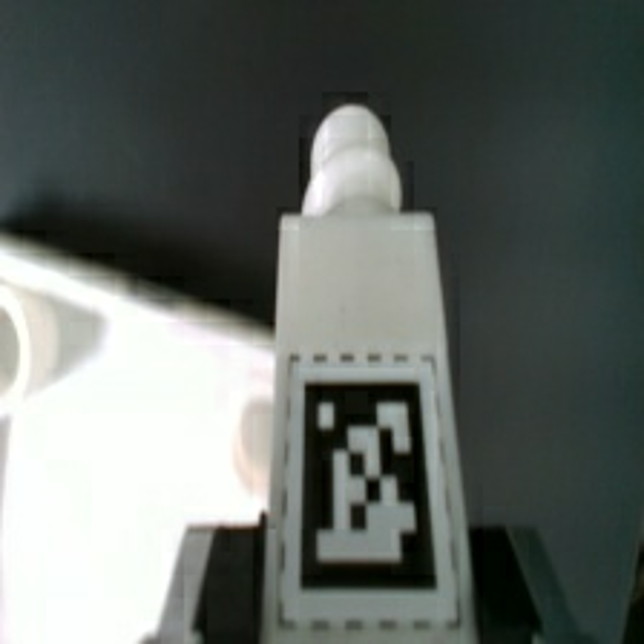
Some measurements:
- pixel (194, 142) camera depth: 209 millimeters.
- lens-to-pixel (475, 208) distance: 219 millimeters.
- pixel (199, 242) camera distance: 213 millimeters.
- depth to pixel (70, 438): 211 millimeters.
